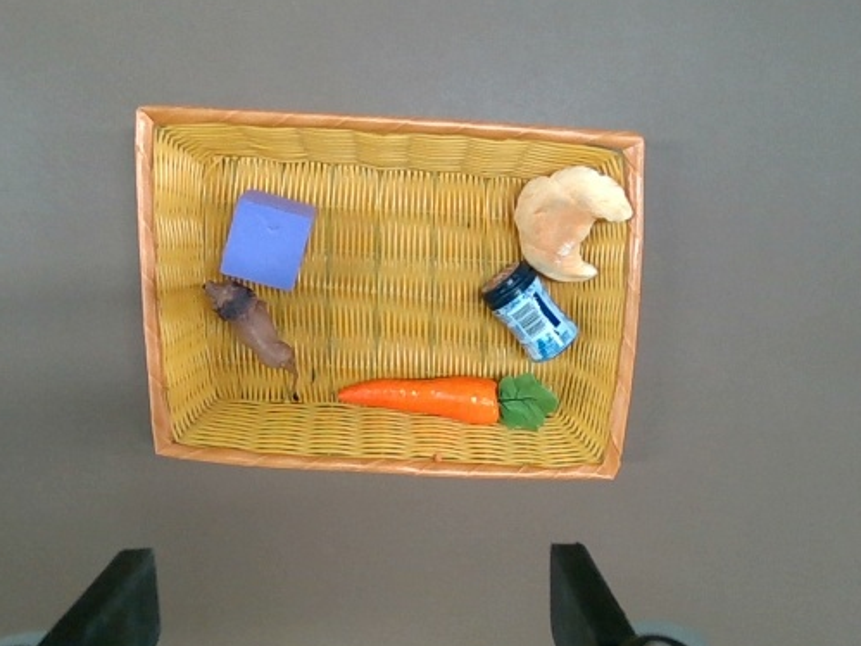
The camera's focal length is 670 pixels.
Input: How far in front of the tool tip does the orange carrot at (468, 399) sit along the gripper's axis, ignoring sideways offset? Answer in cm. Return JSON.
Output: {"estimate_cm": 41.5}
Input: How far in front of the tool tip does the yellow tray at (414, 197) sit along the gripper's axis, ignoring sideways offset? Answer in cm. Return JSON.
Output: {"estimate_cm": 43.1}
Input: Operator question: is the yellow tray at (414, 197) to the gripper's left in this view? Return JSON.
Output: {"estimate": false}
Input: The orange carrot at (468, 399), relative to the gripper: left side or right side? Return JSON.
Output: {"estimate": "right"}
